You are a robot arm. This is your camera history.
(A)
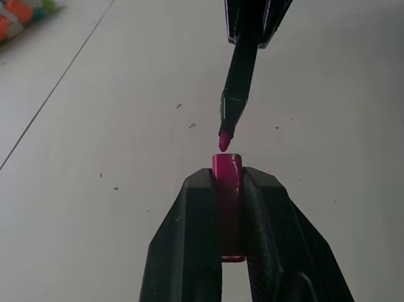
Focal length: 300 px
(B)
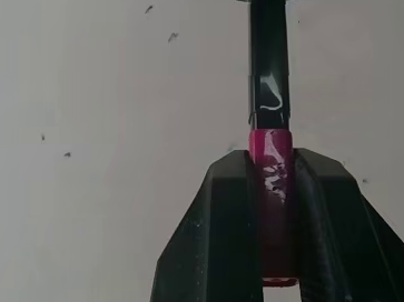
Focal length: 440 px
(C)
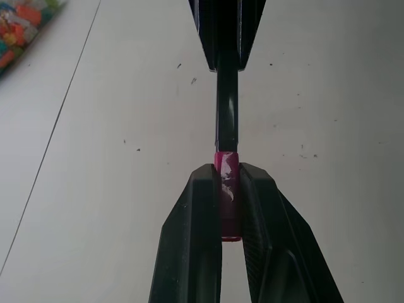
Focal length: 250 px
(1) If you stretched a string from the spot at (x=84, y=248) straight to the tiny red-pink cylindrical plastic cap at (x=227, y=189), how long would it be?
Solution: About 13 cm.
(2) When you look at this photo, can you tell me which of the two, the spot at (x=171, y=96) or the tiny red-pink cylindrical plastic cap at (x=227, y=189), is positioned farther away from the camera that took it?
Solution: The spot at (x=171, y=96).
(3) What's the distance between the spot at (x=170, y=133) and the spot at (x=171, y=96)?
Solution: About 4 cm.
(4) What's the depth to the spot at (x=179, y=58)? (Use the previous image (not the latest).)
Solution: About 20 cm.
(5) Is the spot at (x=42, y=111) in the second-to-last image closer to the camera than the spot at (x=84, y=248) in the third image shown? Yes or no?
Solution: No.
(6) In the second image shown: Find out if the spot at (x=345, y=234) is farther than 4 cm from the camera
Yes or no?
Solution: Yes.
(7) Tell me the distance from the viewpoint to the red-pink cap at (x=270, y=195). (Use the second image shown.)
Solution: About 9 cm.
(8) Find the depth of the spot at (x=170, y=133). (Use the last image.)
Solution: About 19 cm.
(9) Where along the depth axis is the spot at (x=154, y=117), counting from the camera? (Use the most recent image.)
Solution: About 21 cm.
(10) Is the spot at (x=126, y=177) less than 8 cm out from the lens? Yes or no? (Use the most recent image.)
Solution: No.
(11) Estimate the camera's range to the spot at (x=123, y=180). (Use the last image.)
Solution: About 19 cm.
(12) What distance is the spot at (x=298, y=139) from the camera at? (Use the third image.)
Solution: About 15 cm.
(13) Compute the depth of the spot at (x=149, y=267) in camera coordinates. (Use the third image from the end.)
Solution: About 6 cm.
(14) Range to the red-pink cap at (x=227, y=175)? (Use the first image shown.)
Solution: About 9 cm.
